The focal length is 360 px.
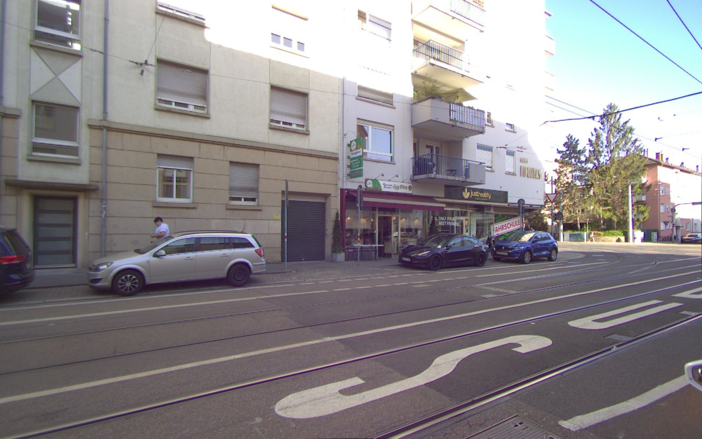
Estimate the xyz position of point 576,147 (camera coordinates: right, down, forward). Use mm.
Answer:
(36342, -11660, 58604)

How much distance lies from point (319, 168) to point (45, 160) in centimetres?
943

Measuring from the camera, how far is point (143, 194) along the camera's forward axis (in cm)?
1233

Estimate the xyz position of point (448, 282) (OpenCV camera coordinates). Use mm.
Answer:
(2599, 1601, 9905)

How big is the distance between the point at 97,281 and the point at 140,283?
4.57 ft

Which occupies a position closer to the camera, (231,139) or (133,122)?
(133,122)

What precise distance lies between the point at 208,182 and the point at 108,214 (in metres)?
3.30

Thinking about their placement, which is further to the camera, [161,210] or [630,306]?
[161,210]

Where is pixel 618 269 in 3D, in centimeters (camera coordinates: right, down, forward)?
(971, 167, 1321)

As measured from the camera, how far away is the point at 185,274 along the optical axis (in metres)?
9.53

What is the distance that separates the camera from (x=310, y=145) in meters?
15.9

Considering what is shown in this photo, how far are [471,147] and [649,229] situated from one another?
169 ft

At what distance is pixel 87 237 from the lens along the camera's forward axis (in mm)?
11486

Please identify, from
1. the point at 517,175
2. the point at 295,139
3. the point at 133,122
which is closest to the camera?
the point at 133,122

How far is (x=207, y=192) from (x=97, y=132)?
12.4 feet

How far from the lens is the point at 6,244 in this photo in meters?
7.61

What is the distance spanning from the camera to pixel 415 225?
2081cm

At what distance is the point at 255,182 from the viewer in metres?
14.7

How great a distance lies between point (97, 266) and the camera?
28.3ft

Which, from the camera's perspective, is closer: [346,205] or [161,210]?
[161,210]

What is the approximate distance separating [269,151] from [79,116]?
6.25 meters

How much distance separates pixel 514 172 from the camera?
24.5 metres

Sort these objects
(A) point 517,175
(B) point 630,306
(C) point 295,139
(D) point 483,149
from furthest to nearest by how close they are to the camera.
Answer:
(A) point 517,175 → (D) point 483,149 → (C) point 295,139 → (B) point 630,306
